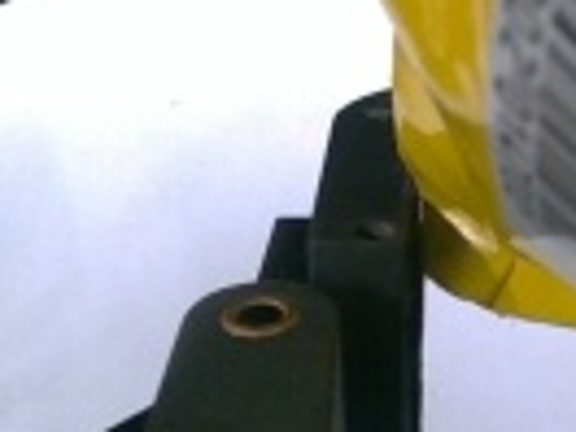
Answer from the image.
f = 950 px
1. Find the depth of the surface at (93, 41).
Roughly 37.0 cm.
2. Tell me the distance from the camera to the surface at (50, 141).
Roughly 34.5 cm.
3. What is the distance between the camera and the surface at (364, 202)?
Roughly 9.2 cm.
